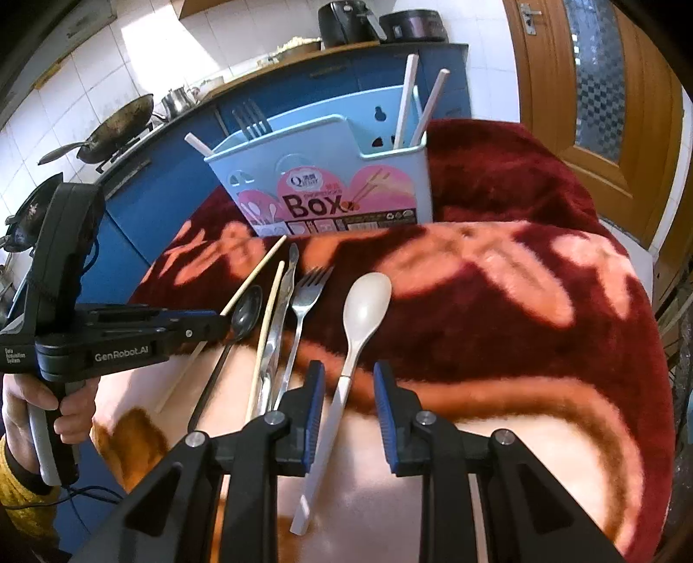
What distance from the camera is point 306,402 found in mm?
90

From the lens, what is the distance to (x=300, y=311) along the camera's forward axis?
0.565 ft

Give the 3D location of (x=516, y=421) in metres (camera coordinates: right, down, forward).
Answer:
(0.081, 0.058, 0.100)

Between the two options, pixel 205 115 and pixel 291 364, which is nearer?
pixel 291 364

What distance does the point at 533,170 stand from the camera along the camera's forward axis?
0.203 m

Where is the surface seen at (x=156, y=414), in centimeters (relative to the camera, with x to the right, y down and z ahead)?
(-15.5, 9.3, 16.0)

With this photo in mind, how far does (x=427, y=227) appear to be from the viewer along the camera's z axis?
0.200 meters

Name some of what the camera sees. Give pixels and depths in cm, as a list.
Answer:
- white spoon [360,329]: 15.4 cm

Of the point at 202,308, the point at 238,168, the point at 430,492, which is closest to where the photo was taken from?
the point at 430,492

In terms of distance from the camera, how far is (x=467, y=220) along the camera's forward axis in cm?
22.0

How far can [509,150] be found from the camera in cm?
24.8

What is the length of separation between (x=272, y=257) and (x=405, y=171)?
0.137m

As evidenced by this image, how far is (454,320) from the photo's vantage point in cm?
14.5

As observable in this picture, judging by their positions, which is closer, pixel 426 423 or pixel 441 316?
pixel 426 423

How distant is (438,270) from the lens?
0.171 metres

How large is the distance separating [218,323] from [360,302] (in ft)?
0.354

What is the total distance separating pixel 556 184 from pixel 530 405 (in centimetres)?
22.5

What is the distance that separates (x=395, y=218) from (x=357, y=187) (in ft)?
0.141
